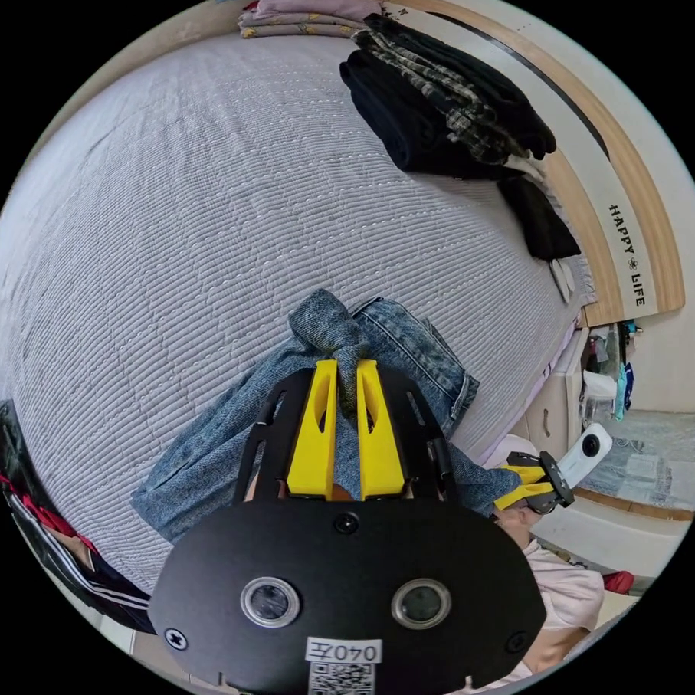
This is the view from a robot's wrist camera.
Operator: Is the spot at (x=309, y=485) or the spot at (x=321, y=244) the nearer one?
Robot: the spot at (x=309, y=485)
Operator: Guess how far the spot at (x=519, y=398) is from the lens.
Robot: roughly 361 millimetres
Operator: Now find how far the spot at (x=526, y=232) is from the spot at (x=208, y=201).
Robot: roughly 686 millimetres
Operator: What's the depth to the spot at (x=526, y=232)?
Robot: roughly 401 millimetres
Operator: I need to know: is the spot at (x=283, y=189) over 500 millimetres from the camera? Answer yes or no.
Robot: no
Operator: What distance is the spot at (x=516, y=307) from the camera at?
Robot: roughly 360 millimetres
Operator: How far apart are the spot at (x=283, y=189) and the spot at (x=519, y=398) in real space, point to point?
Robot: roughly 570 millimetres
